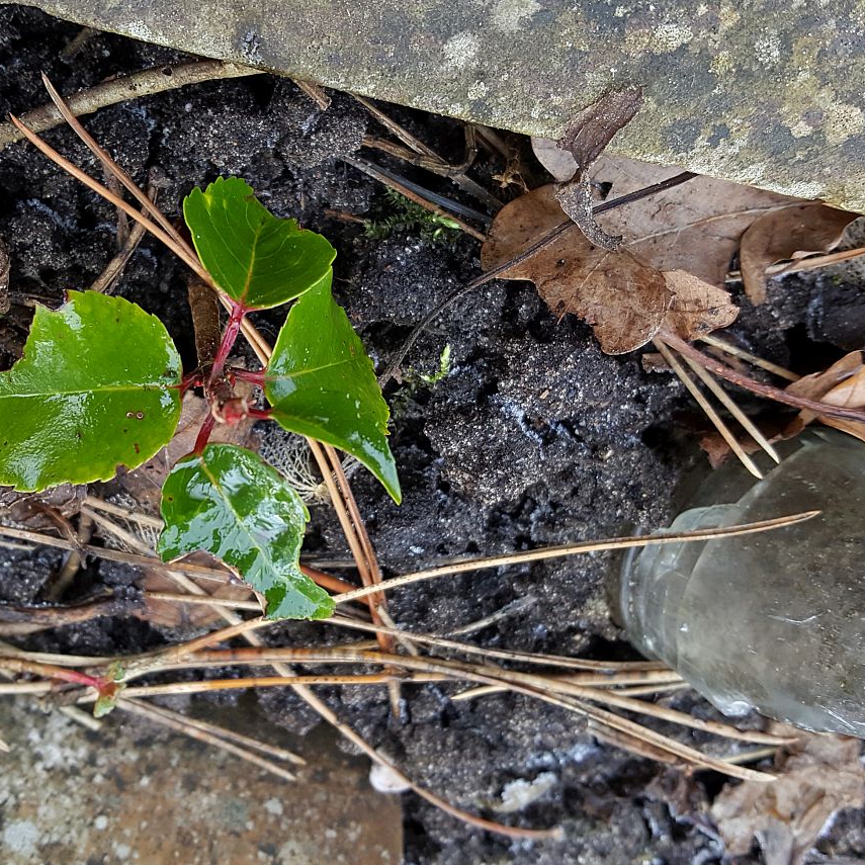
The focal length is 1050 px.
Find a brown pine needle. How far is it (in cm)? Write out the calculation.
Location: (579, 549)
Edges: (263, 622), (816, 510)
Size in pixels = sqrt((816 - 263)**2 + (622 - 510)**2) = 564 px
Physical size ~ 13.2 cm
Depth = focal length * physical size / size in pixels = 1050 * 13.2 / 564 = 24.6 cm
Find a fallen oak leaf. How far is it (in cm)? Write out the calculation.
Location: (603, 281)
Edges: (491, 228), (721, 327)
Size in pixels = sqrt((721 - 491)**2 + (327 - 228)**2) = 250 px
Physical size ~ 5.1 cm
Depth = focal length * physical size / size in pixels = 1050 * 5.1 / 250 = 21.4 cm
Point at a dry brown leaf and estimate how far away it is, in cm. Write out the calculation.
Location: (680, 215)
Edges: (534, 152), (797, 203)
Size in pixels = sqrt((797 - 534)**2 + (203 - 152)**2) = 268 px
Physical size ~ 5.6 cm
Depth = focal length * physical size / size in pixels = 1050 * 5.6 / 268 = 21.9 cm
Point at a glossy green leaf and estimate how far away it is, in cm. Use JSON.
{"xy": [61, 398], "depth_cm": 18.8}
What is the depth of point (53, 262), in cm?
22.1
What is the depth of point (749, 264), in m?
0.22
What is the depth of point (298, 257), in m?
0.20
